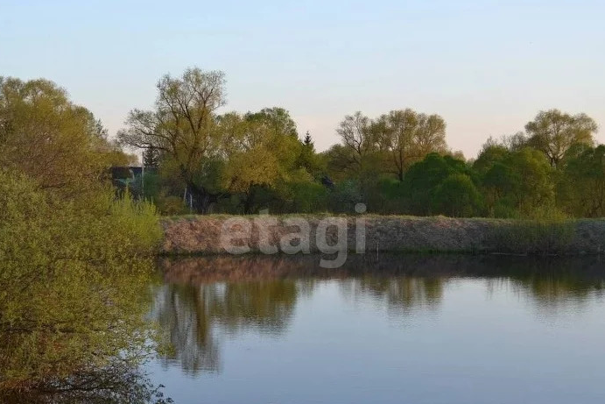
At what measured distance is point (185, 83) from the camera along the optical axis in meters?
55.8

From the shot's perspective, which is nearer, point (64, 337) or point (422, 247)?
point (64, 337)

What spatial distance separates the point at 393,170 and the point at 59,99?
95.8ft

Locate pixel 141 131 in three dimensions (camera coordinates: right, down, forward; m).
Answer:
(-10.10, -4.44, 56.88)

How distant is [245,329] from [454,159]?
37639 mm

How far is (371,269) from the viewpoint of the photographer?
131 ft

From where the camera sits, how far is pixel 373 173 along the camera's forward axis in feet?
210

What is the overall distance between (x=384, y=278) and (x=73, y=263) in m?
23.2

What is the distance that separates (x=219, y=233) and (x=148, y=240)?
31.5ft

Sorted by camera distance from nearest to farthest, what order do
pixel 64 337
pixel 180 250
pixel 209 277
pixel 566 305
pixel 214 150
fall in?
pixel 64 337 < pixel 566 305 < pixel 209 277 < pixel 180 250 < pixel 214 150

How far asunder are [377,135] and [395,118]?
179cm

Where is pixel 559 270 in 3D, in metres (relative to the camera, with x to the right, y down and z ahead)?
(11.32, 3.00, 39.87)

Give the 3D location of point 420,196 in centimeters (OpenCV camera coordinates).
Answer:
(732, -32, 5622)

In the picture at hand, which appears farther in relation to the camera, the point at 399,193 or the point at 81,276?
the point at 399,193

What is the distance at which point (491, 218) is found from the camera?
5253 centimetres

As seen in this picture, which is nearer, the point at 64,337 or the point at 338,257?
the point at 64,337

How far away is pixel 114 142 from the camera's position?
60.8 meters

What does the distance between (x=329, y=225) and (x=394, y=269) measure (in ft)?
39.6

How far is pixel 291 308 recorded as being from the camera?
26779 mm

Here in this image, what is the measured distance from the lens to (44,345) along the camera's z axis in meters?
13.9

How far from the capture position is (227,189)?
55.1 m

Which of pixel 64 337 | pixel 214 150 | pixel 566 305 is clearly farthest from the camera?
pixel 214 150

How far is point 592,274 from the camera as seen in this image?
1497 inches
